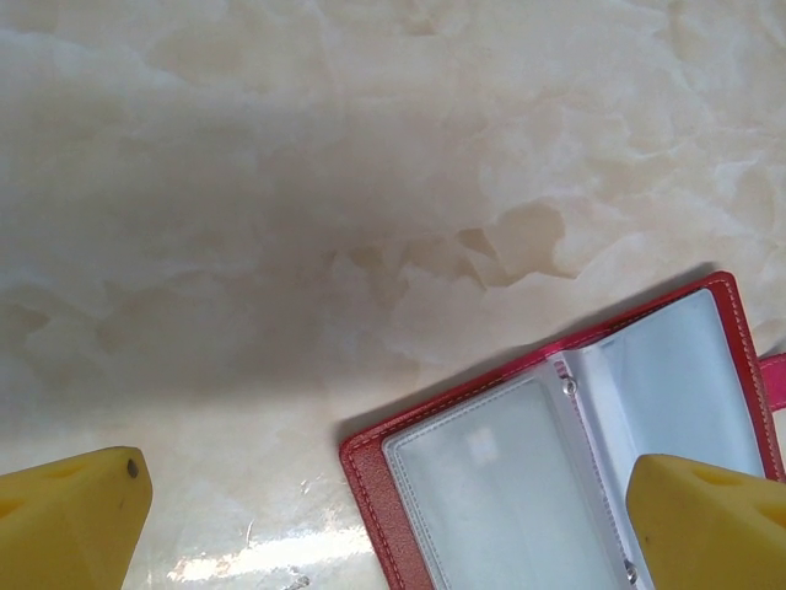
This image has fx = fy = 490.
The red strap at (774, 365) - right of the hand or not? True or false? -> True
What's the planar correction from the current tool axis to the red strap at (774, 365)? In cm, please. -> 15.2 cm to the right, 3.4 cm down
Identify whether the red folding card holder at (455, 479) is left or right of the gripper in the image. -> Right
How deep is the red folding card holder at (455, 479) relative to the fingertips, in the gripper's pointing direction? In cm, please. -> 4.4 cm
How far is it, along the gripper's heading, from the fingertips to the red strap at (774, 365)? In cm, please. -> 9.0 cm
